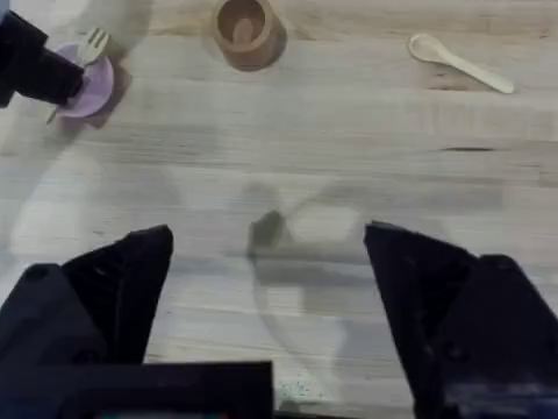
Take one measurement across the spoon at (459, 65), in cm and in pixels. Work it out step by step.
Real size ≈ 11.3 cm
Edges: (409, 40), (513, 92)
Size in pixels = sqrt((513 - 409)^2 + (92 - 40)^2) = 116 px
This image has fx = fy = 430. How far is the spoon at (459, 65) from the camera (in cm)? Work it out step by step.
Distance from the camera = focal length * real size / size in pixels = 430 * 11.3 / 116 = 41.9 cm
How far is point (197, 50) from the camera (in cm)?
44.4
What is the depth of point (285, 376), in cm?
43.4
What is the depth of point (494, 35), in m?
0.422
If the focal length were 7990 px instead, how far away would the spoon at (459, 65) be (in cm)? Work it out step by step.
Distance from the camera = focal length * real size / size in pixels = 7990 * 11.3 / 116 = 778.3 cm
